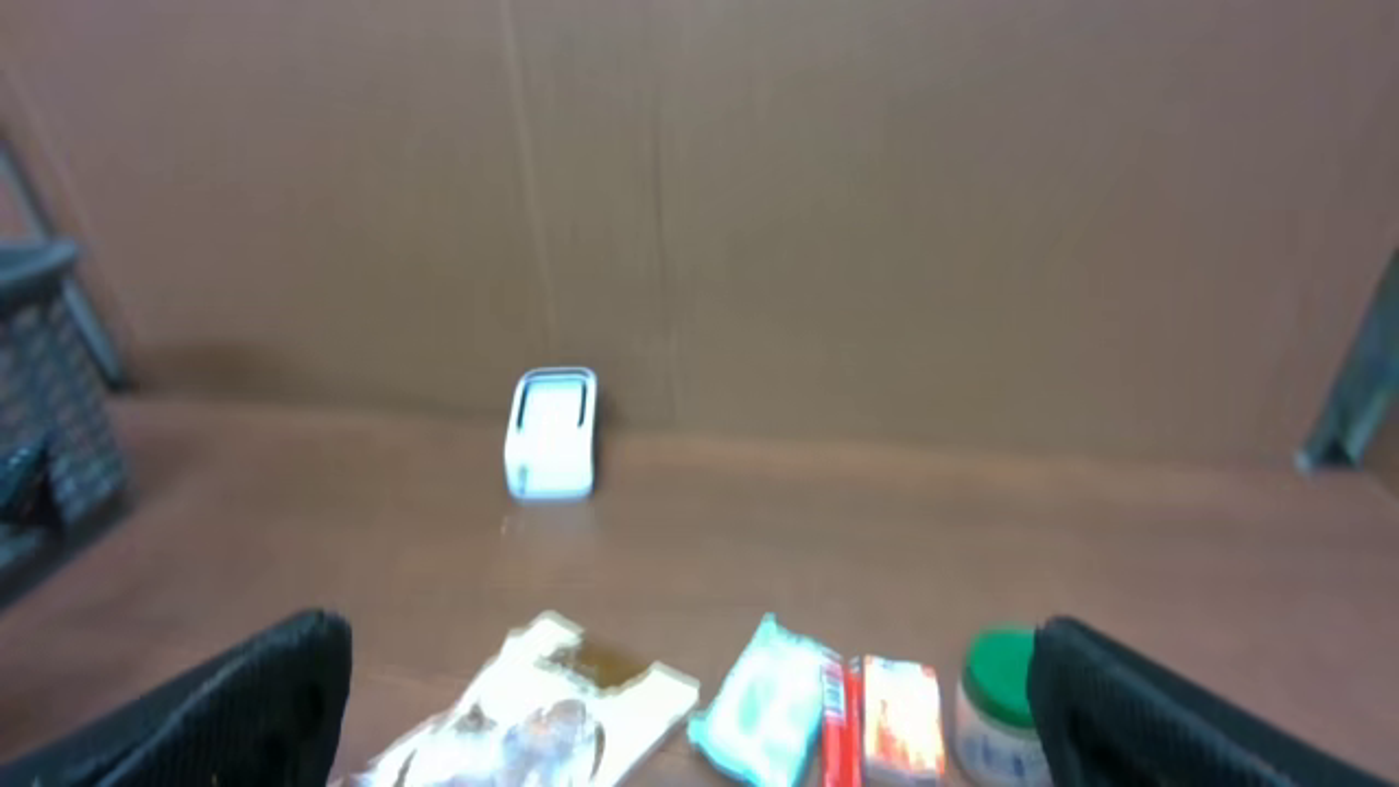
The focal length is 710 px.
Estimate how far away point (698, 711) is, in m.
0.516
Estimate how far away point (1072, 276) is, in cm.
67.4
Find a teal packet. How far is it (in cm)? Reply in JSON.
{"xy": [755, 731], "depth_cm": 47.4}
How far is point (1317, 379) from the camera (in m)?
0.673
